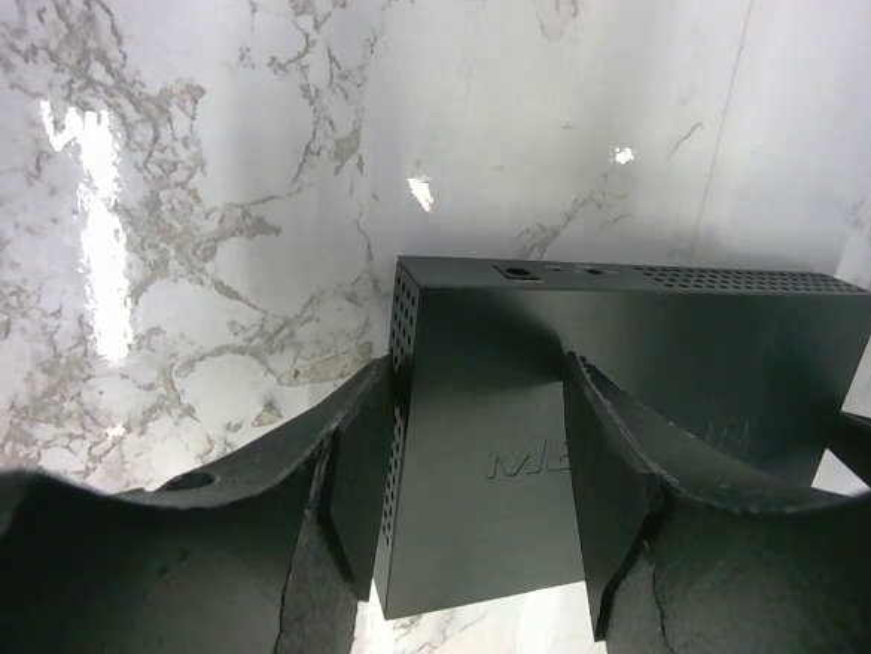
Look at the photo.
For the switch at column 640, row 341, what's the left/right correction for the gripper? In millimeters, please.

About 44mm right, I think.

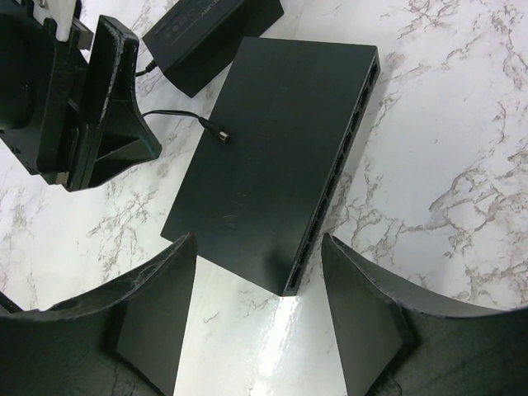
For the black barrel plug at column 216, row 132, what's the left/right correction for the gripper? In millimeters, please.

About 29mm left, I think.

